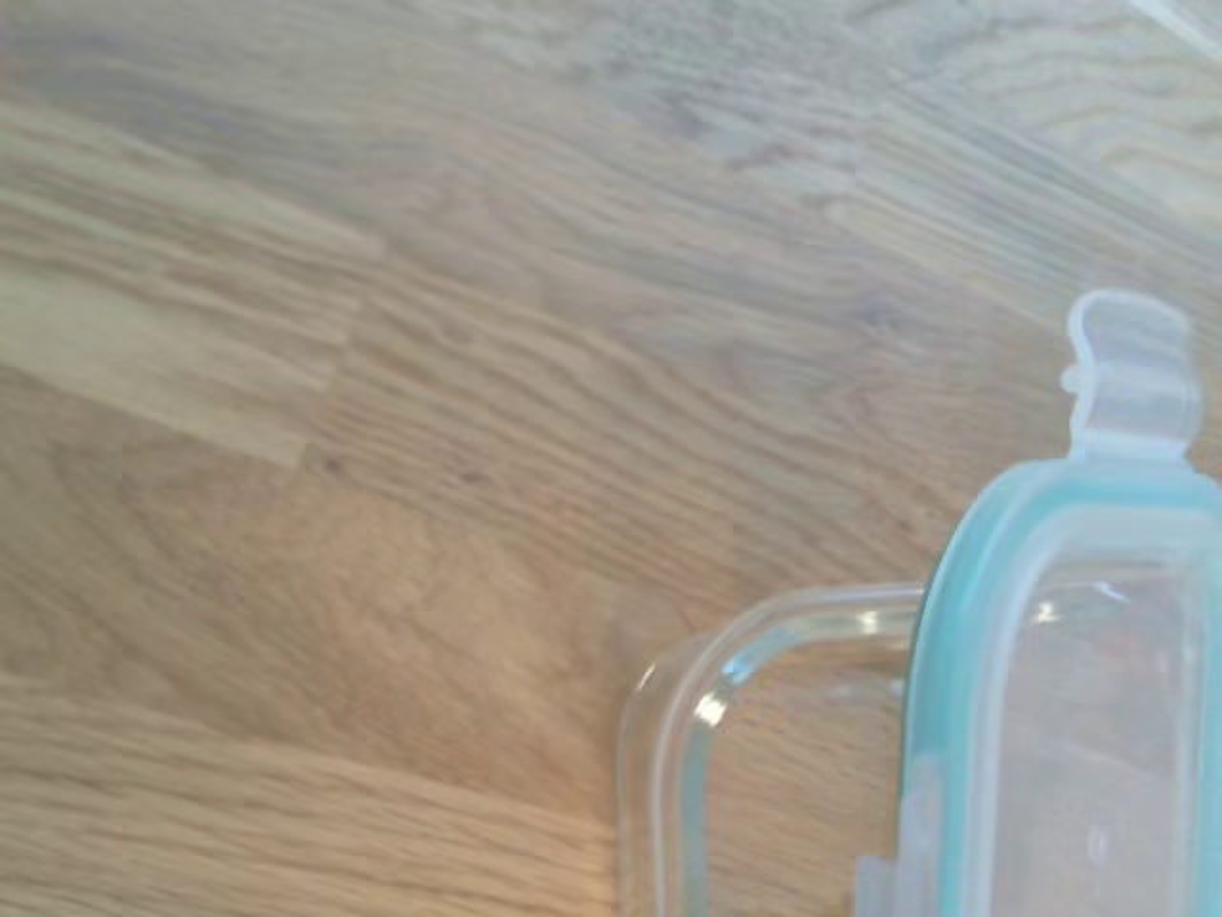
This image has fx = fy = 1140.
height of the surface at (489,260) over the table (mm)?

about 0mm

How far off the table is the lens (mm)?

about 230mm

